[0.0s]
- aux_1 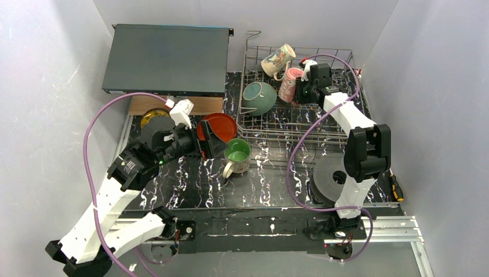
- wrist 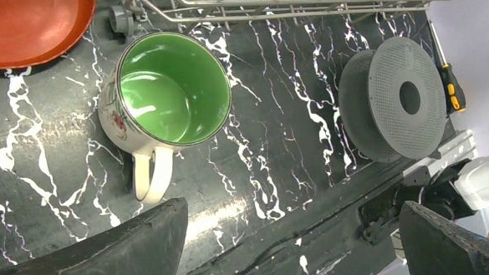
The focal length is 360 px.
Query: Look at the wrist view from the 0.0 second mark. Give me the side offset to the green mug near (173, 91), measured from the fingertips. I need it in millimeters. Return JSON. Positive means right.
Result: {"right_mm": -138}
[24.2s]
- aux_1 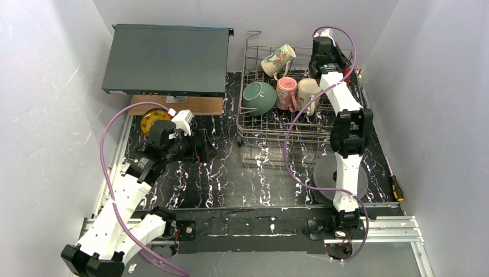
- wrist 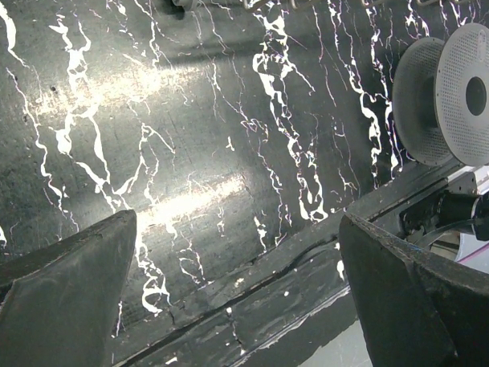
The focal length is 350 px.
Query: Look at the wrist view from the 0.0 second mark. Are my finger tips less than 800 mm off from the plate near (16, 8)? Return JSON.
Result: {"estimate": true}
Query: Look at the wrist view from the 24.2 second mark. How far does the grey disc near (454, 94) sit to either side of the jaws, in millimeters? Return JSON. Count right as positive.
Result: {"right_mm": 285}
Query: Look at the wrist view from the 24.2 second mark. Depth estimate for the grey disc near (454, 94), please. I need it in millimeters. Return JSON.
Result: {"estimate_mm": 459}
